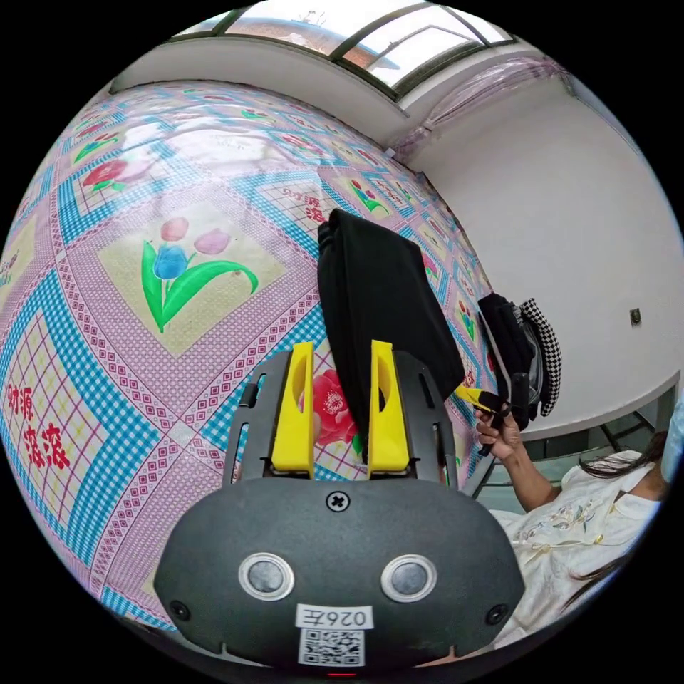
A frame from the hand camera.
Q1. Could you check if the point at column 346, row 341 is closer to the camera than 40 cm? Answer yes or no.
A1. Yes.

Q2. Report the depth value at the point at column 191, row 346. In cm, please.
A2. Roughly 15.0 cm.

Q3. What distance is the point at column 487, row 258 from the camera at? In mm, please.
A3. Roughly 1084 mm.

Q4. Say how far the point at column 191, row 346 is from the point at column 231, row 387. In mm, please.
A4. Roughly 53 mm.

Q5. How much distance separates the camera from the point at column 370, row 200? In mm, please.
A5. Roughly 472 mm.

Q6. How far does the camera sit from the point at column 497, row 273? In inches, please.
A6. Roughly 41.3 in.

